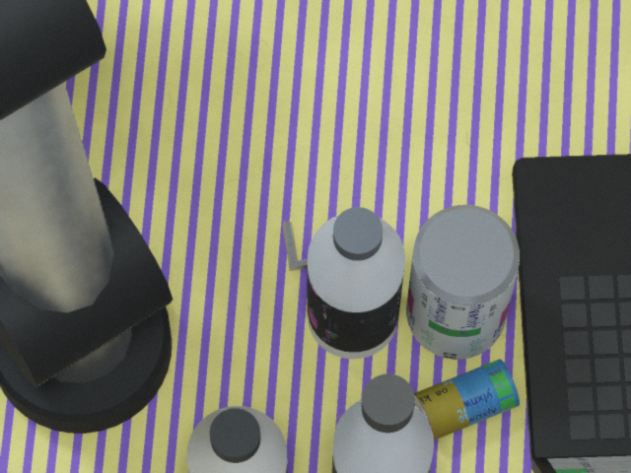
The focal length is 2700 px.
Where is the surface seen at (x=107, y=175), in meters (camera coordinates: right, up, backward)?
(-0.139, 0.041, -1.812)

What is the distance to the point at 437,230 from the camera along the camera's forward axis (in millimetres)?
1670

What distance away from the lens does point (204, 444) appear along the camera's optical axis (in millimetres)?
1613

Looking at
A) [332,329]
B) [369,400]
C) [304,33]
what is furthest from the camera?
[304,33]

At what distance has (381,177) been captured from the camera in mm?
1812

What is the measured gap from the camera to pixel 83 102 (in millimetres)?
1830

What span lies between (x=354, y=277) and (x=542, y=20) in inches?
11.82

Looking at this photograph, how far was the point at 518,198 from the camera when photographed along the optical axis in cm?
179.5

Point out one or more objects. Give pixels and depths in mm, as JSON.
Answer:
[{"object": "bottle", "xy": [354, 284], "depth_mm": 1650}, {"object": "battery", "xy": [467, 398], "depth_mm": 1727}]

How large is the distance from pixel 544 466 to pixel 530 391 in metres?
0.069

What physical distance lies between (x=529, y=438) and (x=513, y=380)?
0.041m

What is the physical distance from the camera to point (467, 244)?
1.667m

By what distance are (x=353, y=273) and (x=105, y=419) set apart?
20.2 cm

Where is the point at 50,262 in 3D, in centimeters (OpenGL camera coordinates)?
(-15.1, -1.5, -153.8)

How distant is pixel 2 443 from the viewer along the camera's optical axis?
1.749 metres

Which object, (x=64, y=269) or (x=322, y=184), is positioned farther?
(x=322, y=184)

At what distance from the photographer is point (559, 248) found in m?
1.783

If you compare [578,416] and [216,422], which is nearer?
[216,422]
